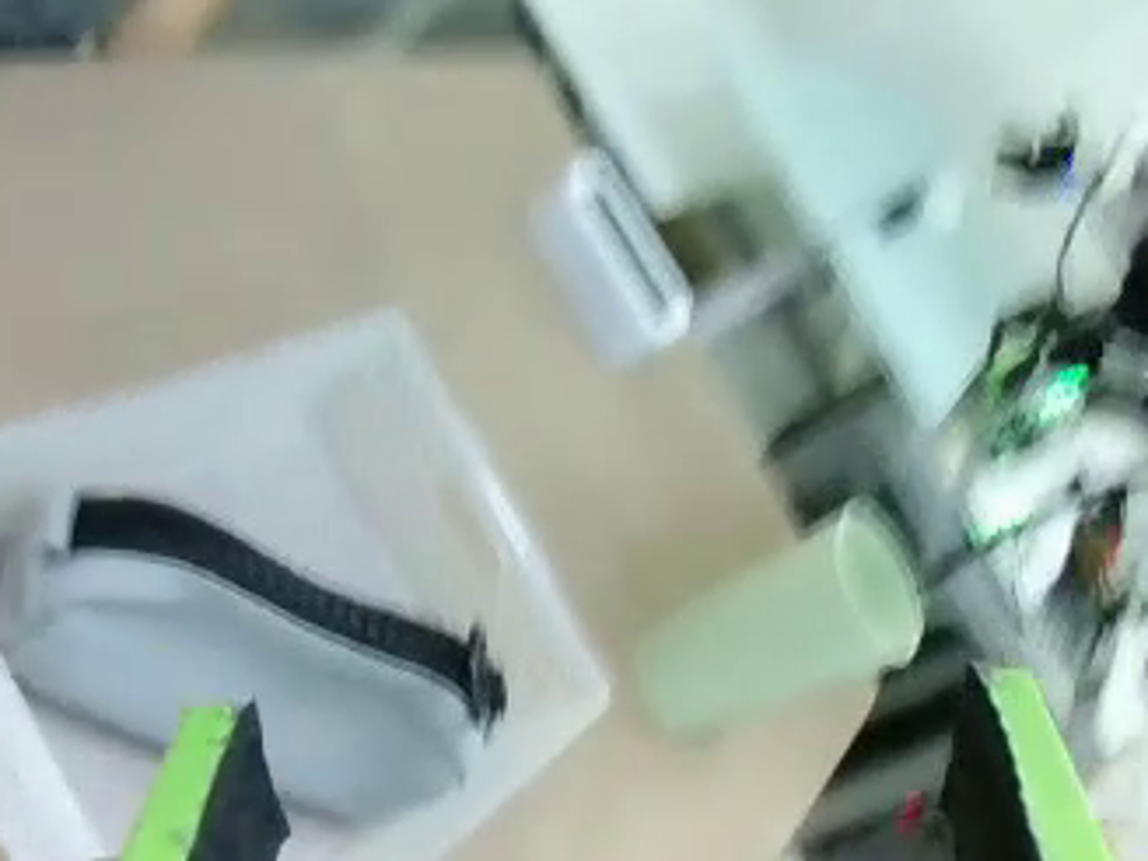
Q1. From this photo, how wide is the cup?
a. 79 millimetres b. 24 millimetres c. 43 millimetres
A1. a

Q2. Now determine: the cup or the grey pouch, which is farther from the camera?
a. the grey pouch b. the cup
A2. b

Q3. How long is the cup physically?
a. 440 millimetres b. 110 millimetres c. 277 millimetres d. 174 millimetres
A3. d

